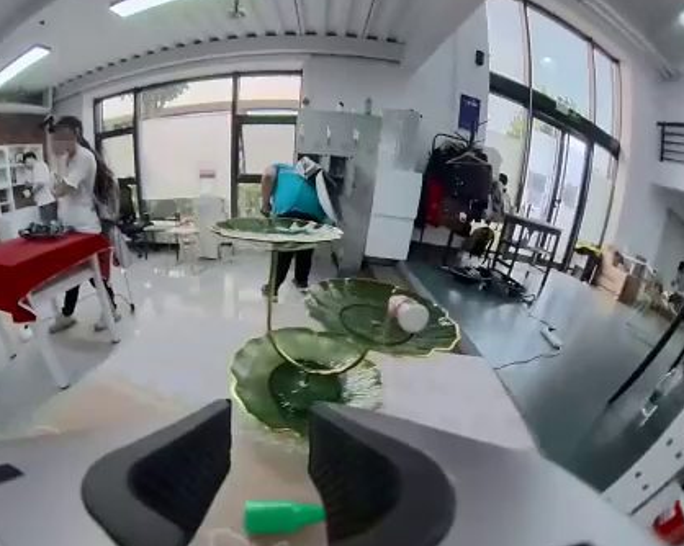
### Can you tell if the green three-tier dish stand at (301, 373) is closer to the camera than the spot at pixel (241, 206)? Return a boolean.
True

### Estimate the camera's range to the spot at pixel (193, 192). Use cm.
Around 322.2 cm

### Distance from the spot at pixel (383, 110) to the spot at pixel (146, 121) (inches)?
Around 137.5 in

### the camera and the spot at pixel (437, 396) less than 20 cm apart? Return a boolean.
False

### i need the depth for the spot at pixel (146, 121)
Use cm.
Around 274.4 cm

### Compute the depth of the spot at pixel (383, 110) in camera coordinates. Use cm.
Around 254.8 cm

